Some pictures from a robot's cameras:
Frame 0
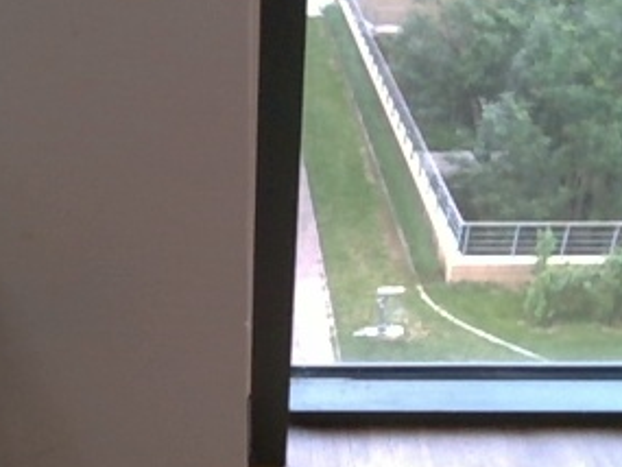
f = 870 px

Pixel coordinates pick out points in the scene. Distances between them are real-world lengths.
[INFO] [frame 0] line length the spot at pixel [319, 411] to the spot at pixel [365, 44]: 46.7 cm
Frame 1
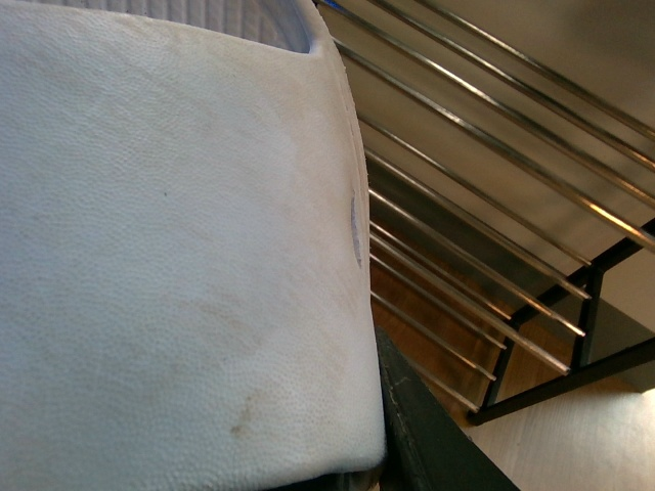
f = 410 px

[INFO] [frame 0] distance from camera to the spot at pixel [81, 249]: 62.8 cm
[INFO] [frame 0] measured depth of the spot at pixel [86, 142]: 59.0 cm
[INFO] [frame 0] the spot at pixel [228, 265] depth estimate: 65.9 cm
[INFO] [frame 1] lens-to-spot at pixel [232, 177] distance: 6.3 cm
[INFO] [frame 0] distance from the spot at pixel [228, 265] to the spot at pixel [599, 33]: 52.9 cm
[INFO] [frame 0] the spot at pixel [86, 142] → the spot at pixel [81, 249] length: 8.4 cm
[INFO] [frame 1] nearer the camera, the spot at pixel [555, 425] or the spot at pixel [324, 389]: the spot at pixel [324, 389]
